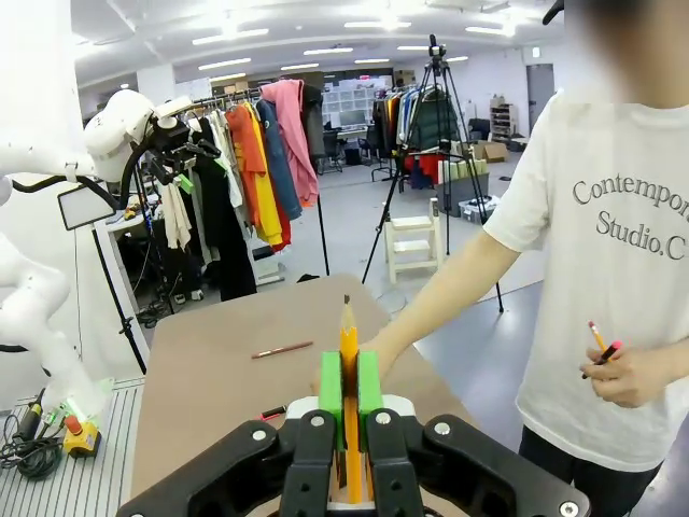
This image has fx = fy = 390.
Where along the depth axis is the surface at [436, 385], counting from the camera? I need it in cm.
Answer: 69.2 centimeters
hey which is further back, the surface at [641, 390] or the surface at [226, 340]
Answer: the surface at [226, 340]
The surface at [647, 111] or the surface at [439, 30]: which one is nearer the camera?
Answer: the surface at [647, 111]
